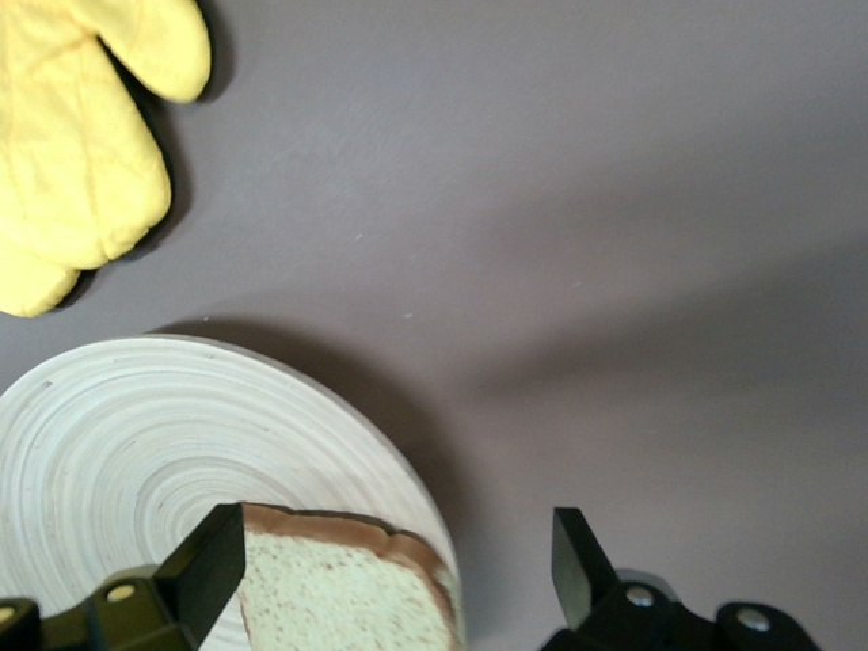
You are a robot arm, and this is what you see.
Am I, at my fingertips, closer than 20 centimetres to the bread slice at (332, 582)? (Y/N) Y
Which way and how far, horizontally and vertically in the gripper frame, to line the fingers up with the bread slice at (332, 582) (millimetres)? Shift 43 millimetres to the left and 88 millimetres down.
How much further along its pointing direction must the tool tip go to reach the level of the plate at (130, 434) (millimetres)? 133 millimetres forward.
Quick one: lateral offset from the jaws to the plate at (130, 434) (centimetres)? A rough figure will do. My estimate is 16 centimetres to the left.
